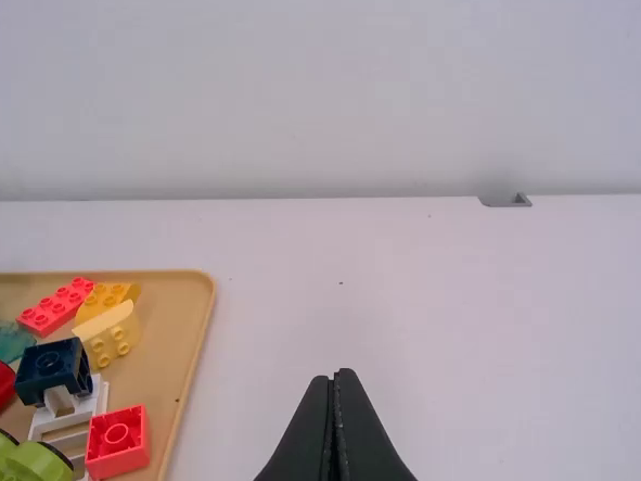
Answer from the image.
- Need the farther of the yellow brick at (120, 294) and the dark blue block at (55, 371) from the camera.
- the yellow brick
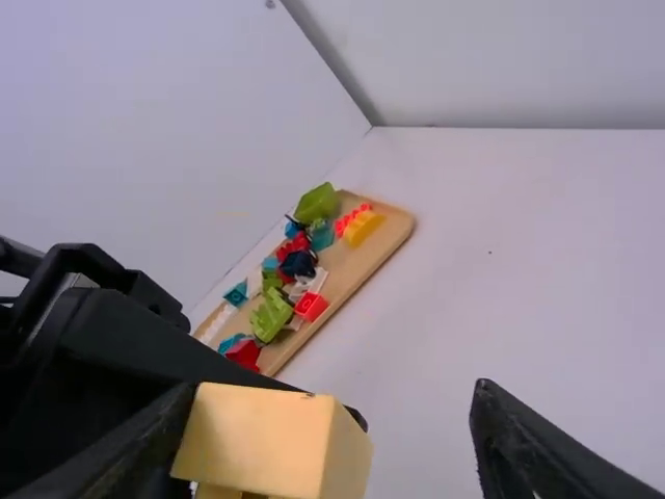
- Need the farther of the yellow block at (259, 442) and the spot at pixel (402, 309) from the camera.
- the spot at pixel (402, 309)
